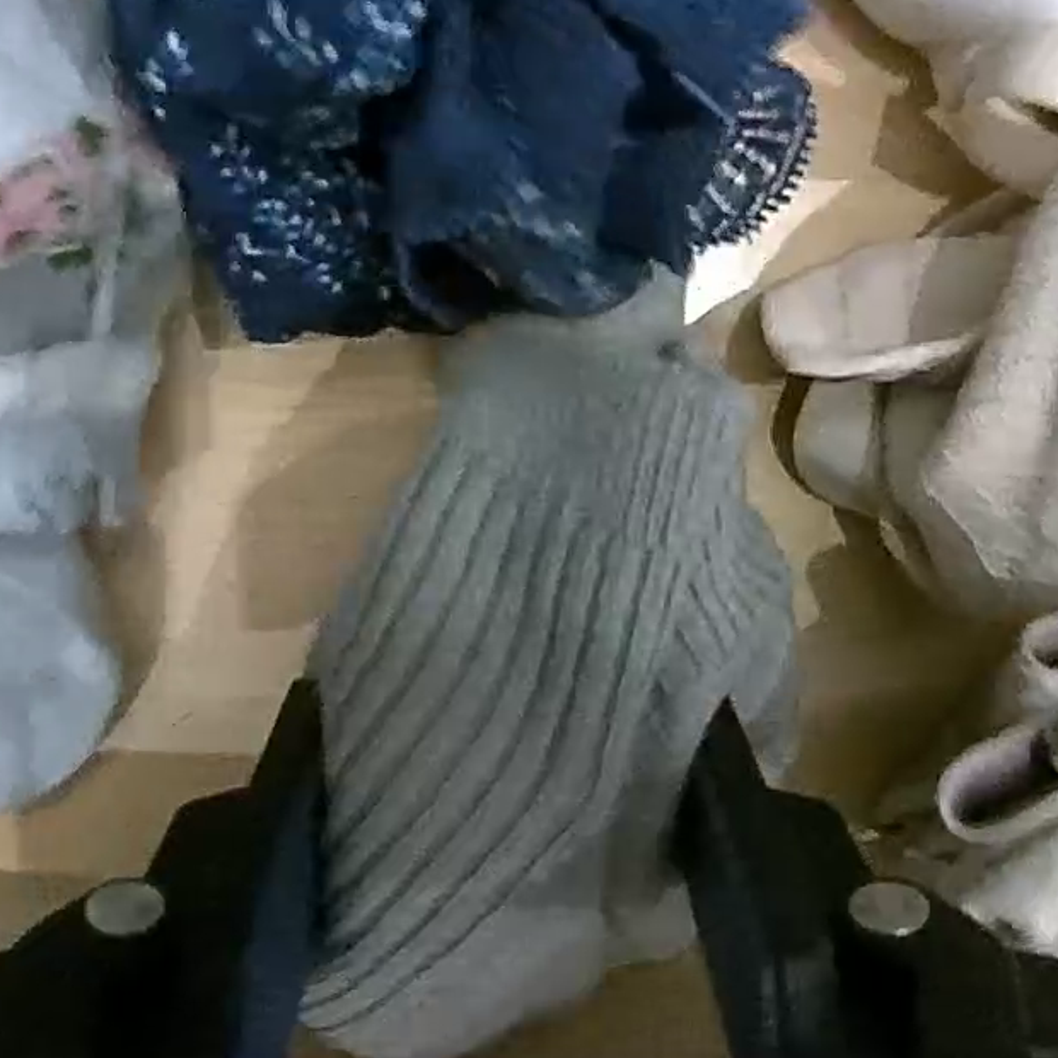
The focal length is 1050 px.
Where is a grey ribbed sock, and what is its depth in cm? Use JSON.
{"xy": [563, 592], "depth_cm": 10.7}
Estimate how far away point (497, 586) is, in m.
0.11
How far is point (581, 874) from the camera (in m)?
0.10
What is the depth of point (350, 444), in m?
0.16
